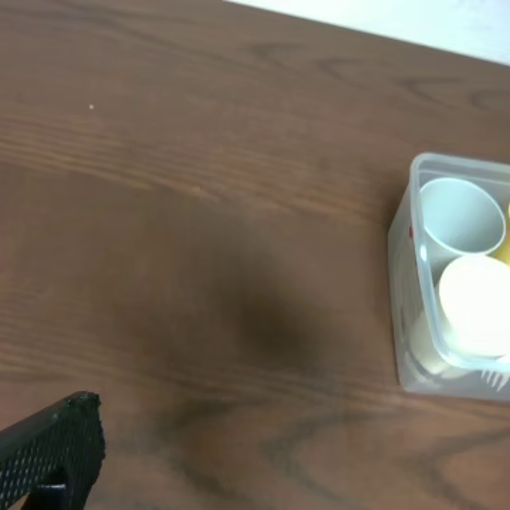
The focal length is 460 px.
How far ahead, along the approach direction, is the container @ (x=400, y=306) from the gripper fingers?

9.9 inches.

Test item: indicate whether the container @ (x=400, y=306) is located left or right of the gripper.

Right.

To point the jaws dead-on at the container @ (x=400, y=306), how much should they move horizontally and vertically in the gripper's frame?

2.5 inches right; 5.1 inches down.

